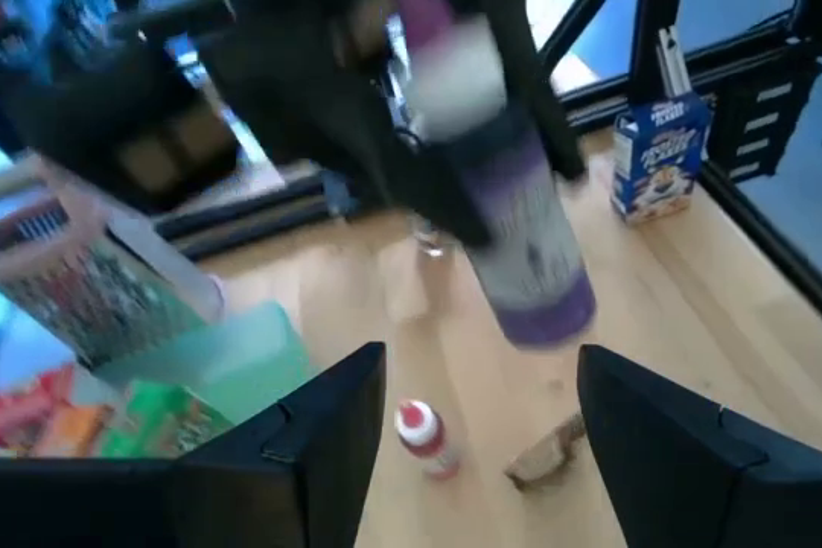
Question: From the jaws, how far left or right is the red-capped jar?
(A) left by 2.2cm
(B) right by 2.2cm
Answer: (A) left by 2.2cm

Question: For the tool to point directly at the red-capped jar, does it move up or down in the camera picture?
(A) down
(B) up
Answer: (A) down

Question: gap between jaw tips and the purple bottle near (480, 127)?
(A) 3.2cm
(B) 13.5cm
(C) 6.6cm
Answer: (C) 6.6cm

